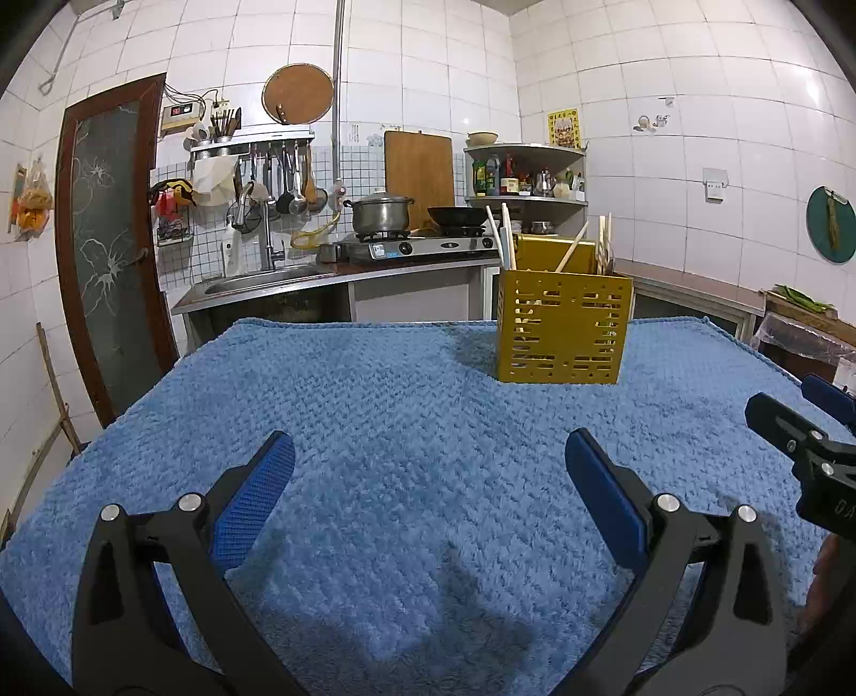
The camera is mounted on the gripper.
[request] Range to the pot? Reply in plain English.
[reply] It's roughly 1.26 meters from the lens.
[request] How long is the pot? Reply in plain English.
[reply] About 0.23 meters.
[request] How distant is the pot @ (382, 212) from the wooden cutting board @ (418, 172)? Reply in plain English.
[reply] They're about 0.58 meters apart.
